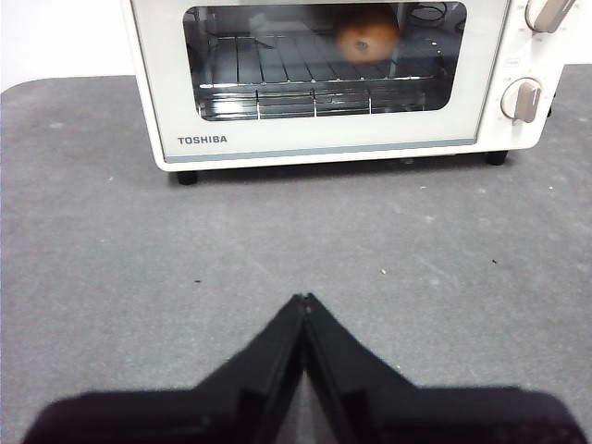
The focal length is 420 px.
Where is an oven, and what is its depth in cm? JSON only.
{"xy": [333, 134], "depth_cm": 38.2}
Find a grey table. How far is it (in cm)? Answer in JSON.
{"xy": [140, 258], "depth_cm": 32.0}
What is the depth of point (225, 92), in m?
0.348
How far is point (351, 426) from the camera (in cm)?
6.3
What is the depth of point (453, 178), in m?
0.419
